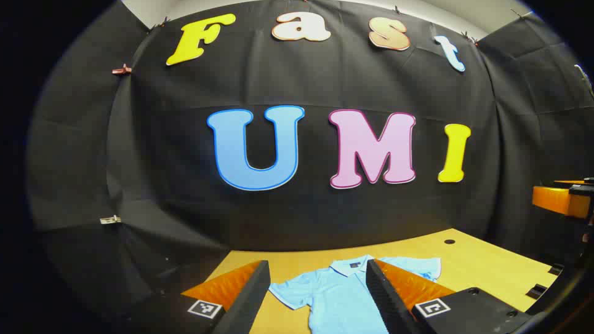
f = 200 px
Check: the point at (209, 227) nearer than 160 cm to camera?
Yes

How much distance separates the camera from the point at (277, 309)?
38.4 cm

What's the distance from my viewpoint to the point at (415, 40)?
59.0 cm

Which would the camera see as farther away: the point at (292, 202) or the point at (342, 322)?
The point at (292, 202)

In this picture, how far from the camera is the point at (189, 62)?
60.2 cm

